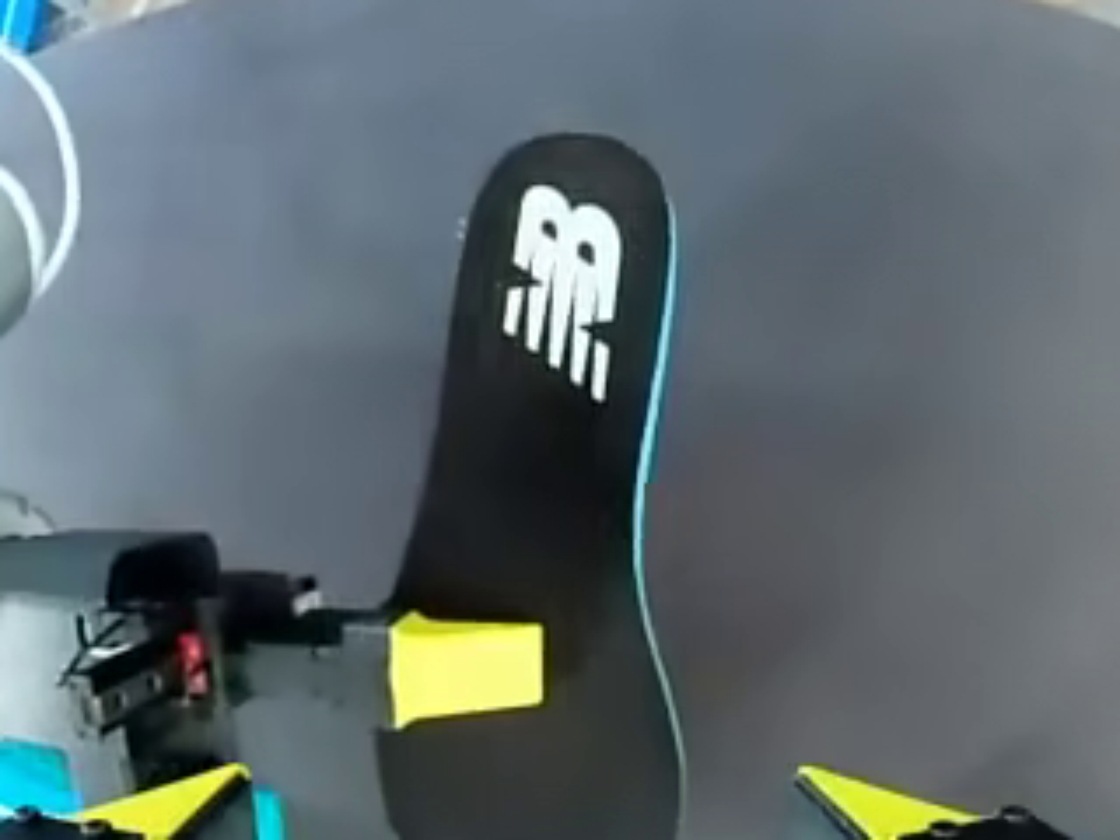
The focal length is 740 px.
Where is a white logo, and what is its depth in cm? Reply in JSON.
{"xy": [568, 246], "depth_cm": 18.7}
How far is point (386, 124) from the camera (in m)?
0.456
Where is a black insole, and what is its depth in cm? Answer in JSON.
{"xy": [537, 817], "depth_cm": 19.6}
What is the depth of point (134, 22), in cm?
48.4
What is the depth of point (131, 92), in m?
0.491
